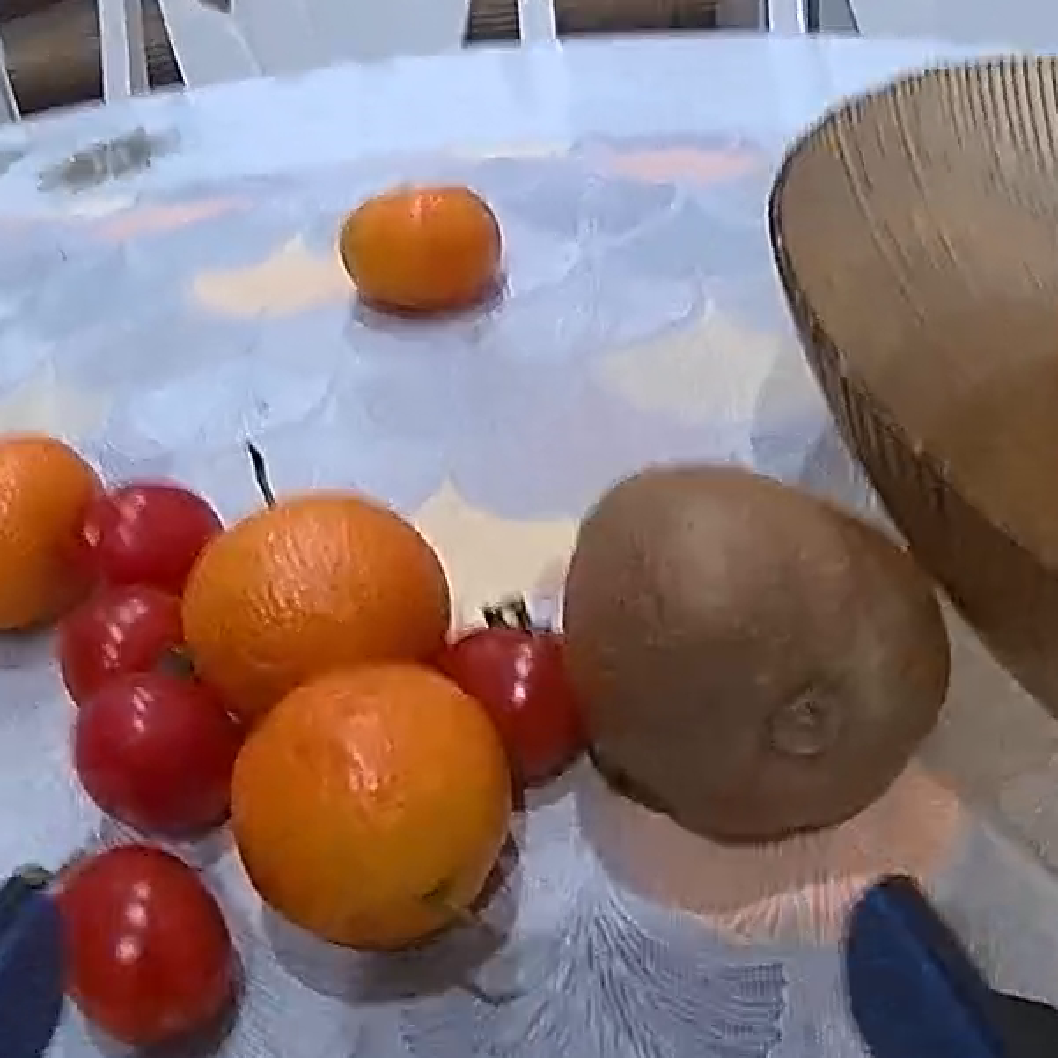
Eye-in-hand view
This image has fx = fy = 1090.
Coming at the red tomato @ (145, 940) from the side opposite the kiwi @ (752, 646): is that the right or left in the camera image? Format: JSON
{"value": "left"}
Would the smaller orange @ (7, 560) need a longer hook than the kiwi to pull it in to the camera? Format: JSON
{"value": "yes"}
Spin the picture half a turn in its own plane. Which side of the kiwi is the red tomato @ (145, 940) on then, left or right? Format: JSON
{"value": "right"}
Starting a slow upward pan at the bottom of the picture, which would a viewer see before the other: the kiwi or the red tomato @ (145, 940)? Format: JSON
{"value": "the red tomato"}
Which has less clearance from the photo's bottom edge, the kiwi or the red tomato @ (145, 940)? Format: JSON
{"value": "the red tomato"}
